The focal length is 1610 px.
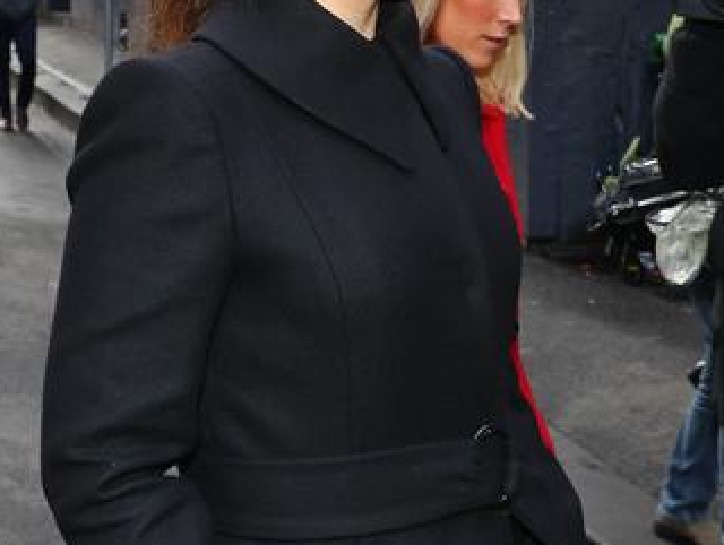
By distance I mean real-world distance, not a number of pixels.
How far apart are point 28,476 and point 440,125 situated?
3.91 metres

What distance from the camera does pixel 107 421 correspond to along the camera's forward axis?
1.69 metres

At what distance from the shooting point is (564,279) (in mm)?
8677

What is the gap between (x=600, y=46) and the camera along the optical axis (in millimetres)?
9330

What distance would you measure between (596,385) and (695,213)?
2.99 metres

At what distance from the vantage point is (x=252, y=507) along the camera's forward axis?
1.74m

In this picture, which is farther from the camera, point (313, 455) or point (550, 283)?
point (550, 283)

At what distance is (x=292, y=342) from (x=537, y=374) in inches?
201

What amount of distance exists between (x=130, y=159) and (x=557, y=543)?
683 mm

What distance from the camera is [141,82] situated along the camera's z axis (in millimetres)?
1729

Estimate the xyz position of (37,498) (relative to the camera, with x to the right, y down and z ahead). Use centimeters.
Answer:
(-107, 74, 532)

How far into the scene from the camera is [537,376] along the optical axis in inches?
264

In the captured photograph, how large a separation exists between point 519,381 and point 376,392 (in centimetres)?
50

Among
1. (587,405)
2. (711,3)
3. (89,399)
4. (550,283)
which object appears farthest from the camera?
(550,283)

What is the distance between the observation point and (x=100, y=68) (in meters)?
18.8

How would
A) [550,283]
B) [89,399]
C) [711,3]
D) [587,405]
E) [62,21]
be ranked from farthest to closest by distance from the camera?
[62,21]
[550,283]
[587,405]
[711,3]
[89,399]

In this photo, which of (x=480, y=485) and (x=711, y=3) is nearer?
(x=480, y=485)

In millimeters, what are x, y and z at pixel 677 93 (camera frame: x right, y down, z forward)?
(584, -331, 2966)

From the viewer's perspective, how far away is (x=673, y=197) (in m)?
3.59

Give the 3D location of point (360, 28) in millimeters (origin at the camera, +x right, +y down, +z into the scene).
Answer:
(-1, -292, 1910)

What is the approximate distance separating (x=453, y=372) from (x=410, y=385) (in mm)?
67

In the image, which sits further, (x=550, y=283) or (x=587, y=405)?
(x=550, y=283)

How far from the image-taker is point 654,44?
920cm
